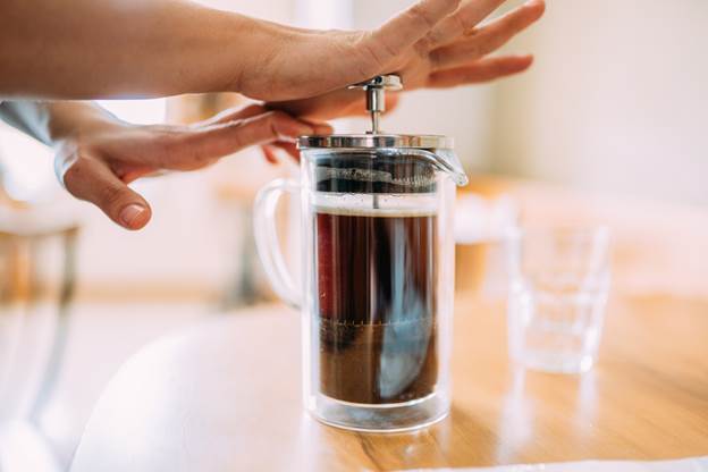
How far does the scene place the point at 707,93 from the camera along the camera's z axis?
5.47 ft

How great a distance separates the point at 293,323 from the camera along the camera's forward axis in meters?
0.90

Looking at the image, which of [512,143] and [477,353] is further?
[512,143]

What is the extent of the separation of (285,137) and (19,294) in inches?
69.8

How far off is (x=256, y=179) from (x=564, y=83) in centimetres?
144

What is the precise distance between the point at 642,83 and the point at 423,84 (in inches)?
57.4

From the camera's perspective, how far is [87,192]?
680 millimetres

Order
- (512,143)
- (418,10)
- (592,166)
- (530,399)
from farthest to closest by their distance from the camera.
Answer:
1. (512,143)
2. (592,166)
3. (530,399)
4. (418,10)

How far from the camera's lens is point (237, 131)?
0.74m

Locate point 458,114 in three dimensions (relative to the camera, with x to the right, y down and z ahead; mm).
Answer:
(479, -556, 3246)

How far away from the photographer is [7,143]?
125 inches

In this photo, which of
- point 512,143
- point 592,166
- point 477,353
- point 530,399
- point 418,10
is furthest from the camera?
point 512,143

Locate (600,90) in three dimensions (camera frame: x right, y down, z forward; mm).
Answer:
(788, -466, 2273)

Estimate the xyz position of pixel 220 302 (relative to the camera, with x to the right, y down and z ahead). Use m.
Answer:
(-0.67, 0.33, 3.57)

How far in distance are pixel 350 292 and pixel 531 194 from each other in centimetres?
212

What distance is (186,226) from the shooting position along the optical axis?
3682mm

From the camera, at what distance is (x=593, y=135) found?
2.35 metres

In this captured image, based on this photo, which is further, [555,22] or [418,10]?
[555,22]

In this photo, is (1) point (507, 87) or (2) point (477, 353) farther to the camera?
(1) point (507, 87)

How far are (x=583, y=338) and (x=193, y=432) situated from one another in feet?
1.46

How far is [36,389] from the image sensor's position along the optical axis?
132 centimetres

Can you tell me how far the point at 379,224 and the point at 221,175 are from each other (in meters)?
3.12

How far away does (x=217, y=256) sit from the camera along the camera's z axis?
3746 mm
